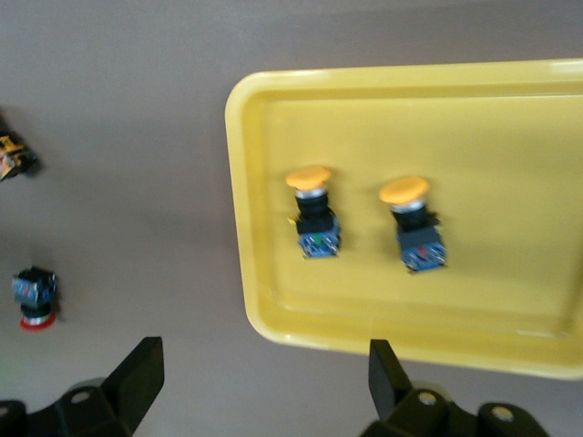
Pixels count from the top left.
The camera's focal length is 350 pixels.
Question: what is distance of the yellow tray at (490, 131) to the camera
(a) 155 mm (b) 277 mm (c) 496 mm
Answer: (b)

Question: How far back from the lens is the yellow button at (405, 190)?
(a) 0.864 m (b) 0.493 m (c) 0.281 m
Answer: (c)

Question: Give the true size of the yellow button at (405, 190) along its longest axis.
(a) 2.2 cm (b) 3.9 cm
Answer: (b)

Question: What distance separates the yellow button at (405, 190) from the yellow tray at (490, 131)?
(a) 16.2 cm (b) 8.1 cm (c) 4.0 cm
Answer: (b)

